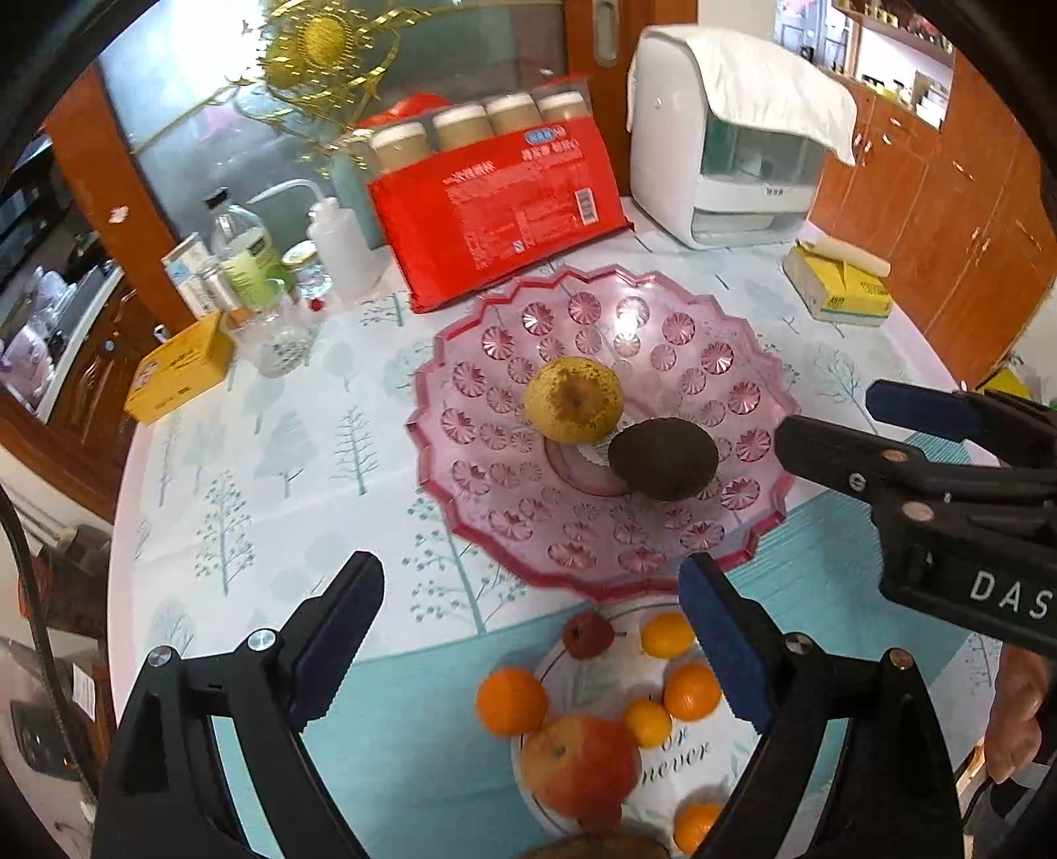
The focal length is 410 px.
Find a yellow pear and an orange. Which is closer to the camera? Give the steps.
Yellow pear: at (574, 398), depth ≈ 27.8 cm
Orange: at (512, 699), depth ≈ 20.4 cm
Depths: 20.4 < 27.8
Closer to the camera: orange
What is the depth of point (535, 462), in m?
0.311
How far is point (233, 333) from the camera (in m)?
0.329
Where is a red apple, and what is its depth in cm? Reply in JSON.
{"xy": [581, 764], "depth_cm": 16.4}
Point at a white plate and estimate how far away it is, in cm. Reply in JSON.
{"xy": [699, 764], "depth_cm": 19.4}
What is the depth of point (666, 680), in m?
0.229
